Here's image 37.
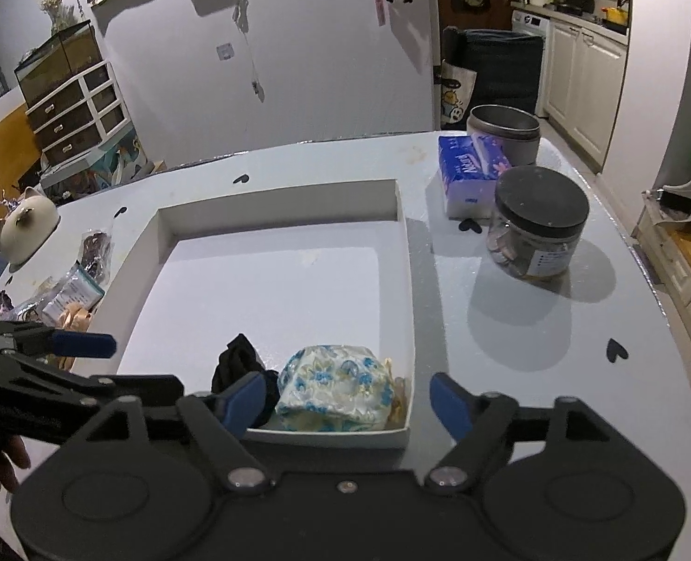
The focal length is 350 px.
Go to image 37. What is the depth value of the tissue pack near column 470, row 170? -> 353 mm.
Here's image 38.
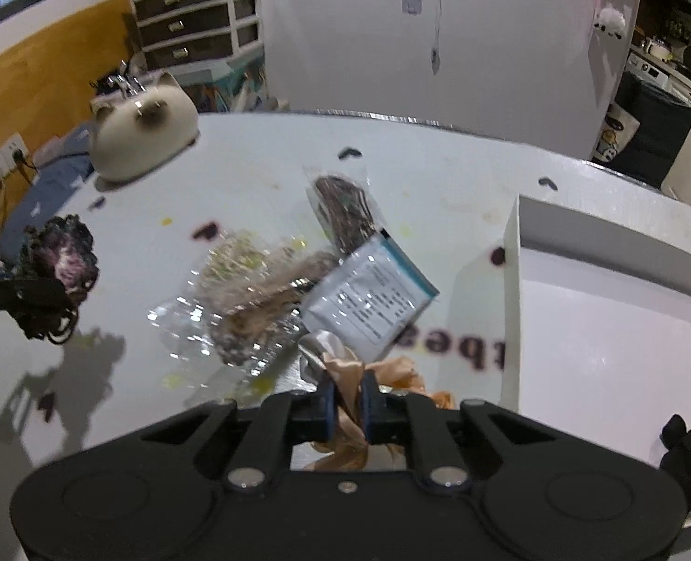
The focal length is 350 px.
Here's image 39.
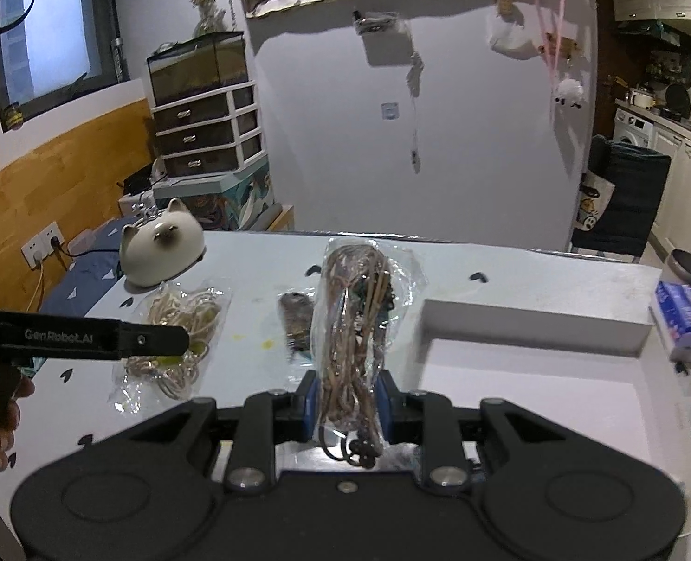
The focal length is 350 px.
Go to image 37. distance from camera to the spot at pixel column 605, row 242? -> 333 mm.
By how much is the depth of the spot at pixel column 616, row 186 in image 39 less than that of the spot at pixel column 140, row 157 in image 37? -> 245 mm.
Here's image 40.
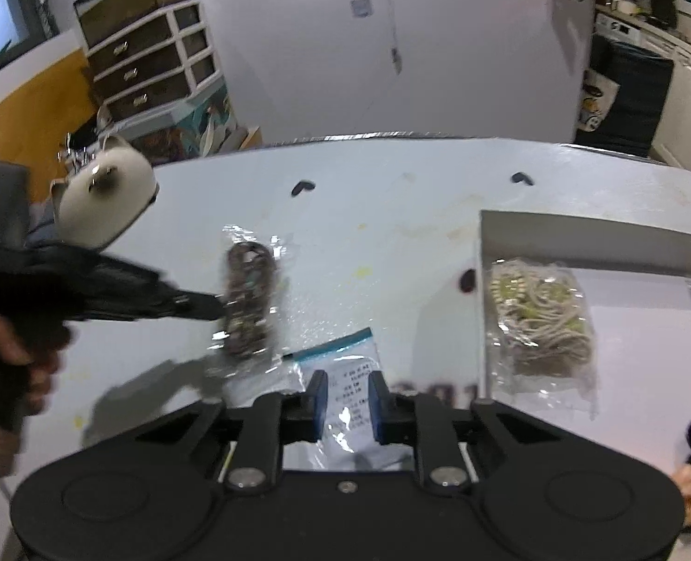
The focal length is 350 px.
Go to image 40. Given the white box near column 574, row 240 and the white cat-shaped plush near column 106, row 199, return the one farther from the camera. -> The white cat-shaped plush.
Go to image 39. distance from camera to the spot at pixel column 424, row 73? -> 931 mm.
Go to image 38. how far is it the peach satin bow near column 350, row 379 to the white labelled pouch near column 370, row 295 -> 135 mm.
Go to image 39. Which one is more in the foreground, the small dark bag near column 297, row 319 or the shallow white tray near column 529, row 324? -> The shallow white tray.
